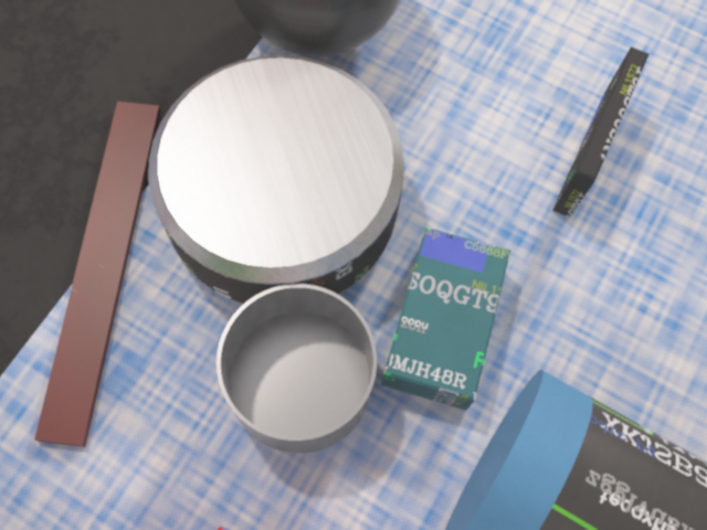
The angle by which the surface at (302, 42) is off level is 83°.
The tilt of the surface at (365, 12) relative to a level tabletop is 77°.
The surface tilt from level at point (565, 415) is 31°.
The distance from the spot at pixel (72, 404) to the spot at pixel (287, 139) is 0.113 m.
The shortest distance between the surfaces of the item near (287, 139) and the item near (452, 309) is 0.011 m.
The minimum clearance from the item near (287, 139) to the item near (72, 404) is 0.009 m.
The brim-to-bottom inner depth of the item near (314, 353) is 0.026 m.
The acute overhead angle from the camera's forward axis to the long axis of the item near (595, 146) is 22°.
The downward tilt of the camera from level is 69°.
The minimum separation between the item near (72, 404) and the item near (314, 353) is 0.043 m.
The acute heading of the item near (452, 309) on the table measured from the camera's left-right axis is 74°.
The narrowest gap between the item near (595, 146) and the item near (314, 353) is 0.087 m.
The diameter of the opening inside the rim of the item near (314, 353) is 0.047 m.
